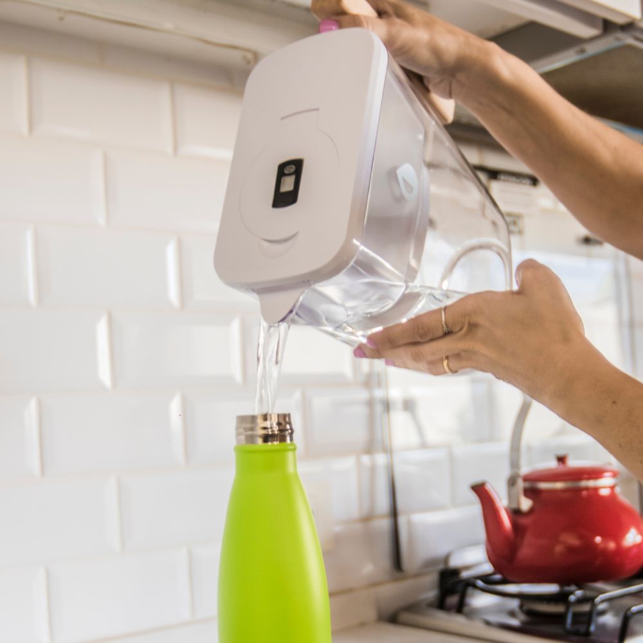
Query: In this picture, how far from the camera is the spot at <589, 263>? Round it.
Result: 185 cm
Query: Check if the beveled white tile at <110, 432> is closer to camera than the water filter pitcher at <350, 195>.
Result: no
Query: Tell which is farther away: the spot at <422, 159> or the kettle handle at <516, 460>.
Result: the kettle handle at <516, 460>
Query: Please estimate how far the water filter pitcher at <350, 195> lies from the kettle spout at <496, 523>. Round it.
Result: 56 cm
